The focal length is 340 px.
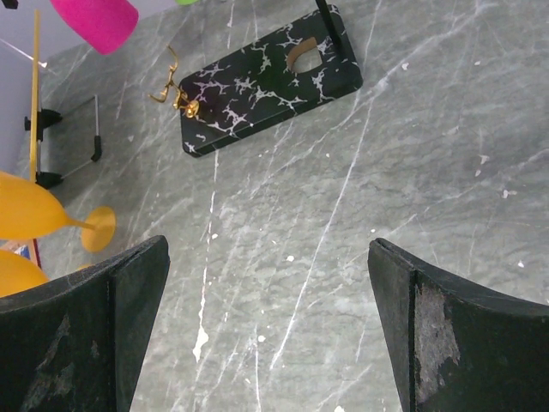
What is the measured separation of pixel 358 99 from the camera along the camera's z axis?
1.361 ft

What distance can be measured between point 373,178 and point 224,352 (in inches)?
10.34

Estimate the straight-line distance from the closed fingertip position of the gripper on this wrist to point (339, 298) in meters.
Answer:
0.230

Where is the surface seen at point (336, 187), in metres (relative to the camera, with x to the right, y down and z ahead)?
(0.065, -0.019, 0.392)

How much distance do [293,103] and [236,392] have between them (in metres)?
0.347

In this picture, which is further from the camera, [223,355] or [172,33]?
[172,33]

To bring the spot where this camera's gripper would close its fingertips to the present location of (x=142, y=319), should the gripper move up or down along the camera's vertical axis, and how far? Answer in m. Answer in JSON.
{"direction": "down", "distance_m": 0.024}

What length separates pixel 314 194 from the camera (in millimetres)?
401

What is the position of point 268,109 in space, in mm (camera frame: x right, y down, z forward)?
(-17, -123, 443)

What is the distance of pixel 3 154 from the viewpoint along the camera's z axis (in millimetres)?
709

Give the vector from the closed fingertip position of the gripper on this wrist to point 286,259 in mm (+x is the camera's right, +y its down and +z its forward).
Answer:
(10, 48, 241)

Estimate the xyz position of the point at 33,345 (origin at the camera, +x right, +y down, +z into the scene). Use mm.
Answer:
(-48, 27, 65)

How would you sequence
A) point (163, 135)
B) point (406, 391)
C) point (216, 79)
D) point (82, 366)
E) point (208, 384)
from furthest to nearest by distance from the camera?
point (163, 135) → point (216, 79) → point (208, 384) → point (406, 391) → point (82, 366)

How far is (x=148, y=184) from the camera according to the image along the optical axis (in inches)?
20.38

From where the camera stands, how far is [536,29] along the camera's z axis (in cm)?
35.4

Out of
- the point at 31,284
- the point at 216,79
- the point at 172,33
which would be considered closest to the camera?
the point at 31,284

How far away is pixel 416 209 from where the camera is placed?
0.350 metres

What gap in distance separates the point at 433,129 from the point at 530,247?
0.150 meters

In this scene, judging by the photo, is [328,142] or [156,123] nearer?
[328,142]

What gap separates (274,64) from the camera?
46.1 centimetres

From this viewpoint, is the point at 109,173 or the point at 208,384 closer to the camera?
the point at 208,384

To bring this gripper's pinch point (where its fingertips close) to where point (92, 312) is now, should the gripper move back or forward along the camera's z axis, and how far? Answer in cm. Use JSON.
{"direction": "back", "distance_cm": 6.4}

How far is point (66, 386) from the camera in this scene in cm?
7.6

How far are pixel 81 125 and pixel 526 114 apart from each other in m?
0.698

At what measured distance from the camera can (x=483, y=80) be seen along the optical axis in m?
0.361

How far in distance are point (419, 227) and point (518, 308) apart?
28.8cm

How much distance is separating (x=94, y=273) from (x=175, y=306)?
0.366m
